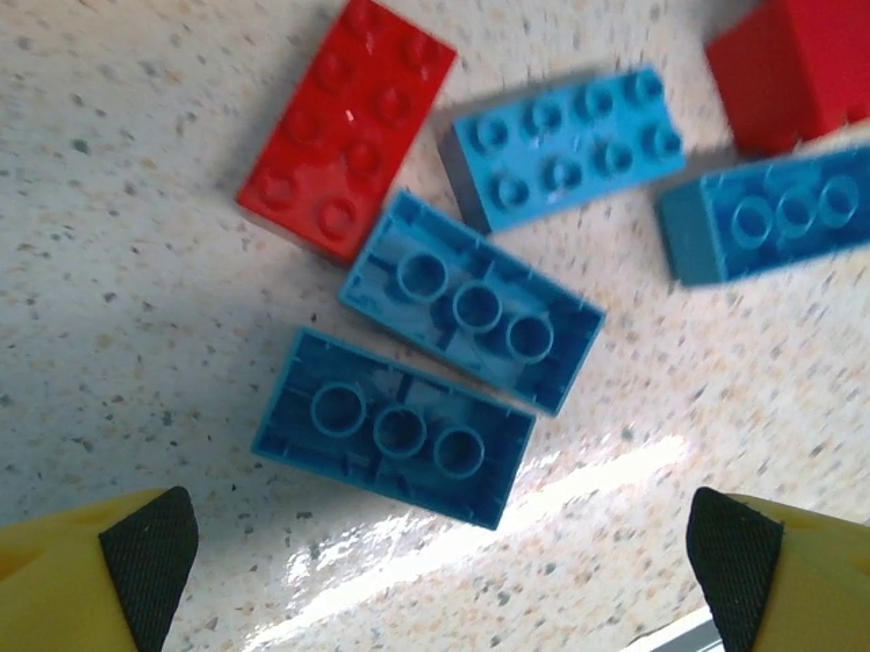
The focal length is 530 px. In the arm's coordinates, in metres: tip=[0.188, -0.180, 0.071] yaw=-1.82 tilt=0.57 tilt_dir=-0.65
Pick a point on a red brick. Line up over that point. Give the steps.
Red brick: pixel (347, 125)
Going straight down, the gripper lands at: (401, 467)
Gap right in the image ≈ -0.015 m
Gap up in the image ≈ 0.086 m
Image right, in the arm's axes = (cos(yaw), sin(yaw)) = (cos(-1.82), sin(-1.82)) = (-0.247, -0.969)
Image up, in the arm's axes = (-sin(yaw), cos(yaw)) = (0.969, -0.247)
Move = gap right × image right + gap up × image up = -0.015 × (-0.247, -0.969) + 0.086 × (0.969, -0.247) = (0.087, -0.007) m
Goal = tip + move = (0.188, -0.180) + (0.087, -0.007) = (0.275, -0.187) m
Distance to move = √(0.087² + (-0.007)²) = 0.087 m
Lined up before the move (within 0.02 m)? 0.087 ≥ 0.02, so no
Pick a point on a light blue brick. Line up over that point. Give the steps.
Light blue brick: pixel (564, 143)
Going straight down, the gripper lands at: (401, 467)
Gap right in the image ≈ 0.044 m
Gap up in the image ≈ 0.087 m
Image right, in the arm's axes = (cos(yaw), sin(yaw)) = (cos(-1.82), sin(-1.82)) = (-0.247, -0.969)
Image up, in the arm's axes = (-sin(yaw), cos(yaw)) = (0.969, -0.247)
Move = gap right × image right + gap up × image up = 0.044 × (-0.247, -0.969) + 0.087 × (0.969, -0.247) = (0.073, -0.064) m
Goal = tip + move = (0.188, -0.180) + (0.073, -0.064) = (0.261, -0.244) m
Distance to move = √(0.073² + (-0.064)²) = 0.097 m
Lined up before the move (within 0.02 m)? 0.097 ≥ 0.02, so no
